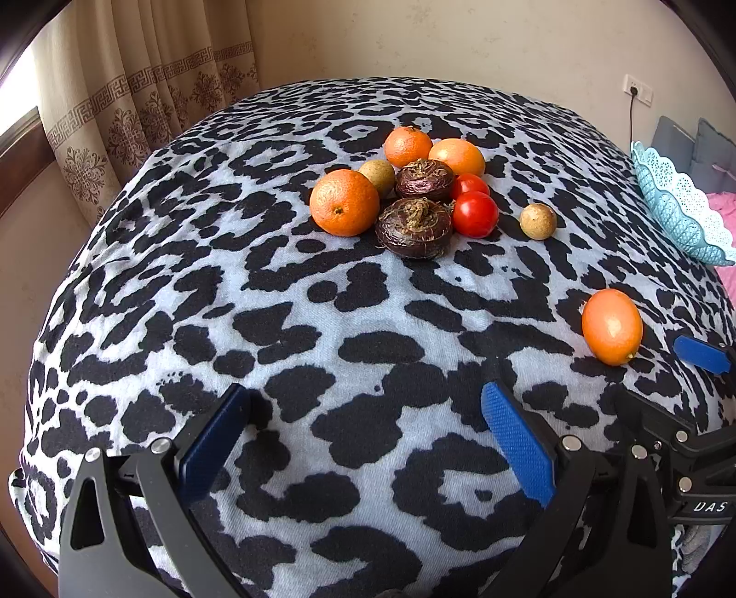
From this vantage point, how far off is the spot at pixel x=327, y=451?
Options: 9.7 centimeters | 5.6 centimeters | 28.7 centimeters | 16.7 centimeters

9.7 centimeters

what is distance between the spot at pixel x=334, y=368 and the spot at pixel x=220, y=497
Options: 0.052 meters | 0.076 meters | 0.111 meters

0.076 meters

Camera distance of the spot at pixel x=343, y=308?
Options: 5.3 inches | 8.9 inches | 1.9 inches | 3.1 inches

5.3 inches

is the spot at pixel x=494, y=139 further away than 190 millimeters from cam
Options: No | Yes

Yes

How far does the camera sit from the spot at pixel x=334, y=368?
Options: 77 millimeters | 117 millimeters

117 millimeters

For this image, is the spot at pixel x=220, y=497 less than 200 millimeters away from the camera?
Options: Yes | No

Yes

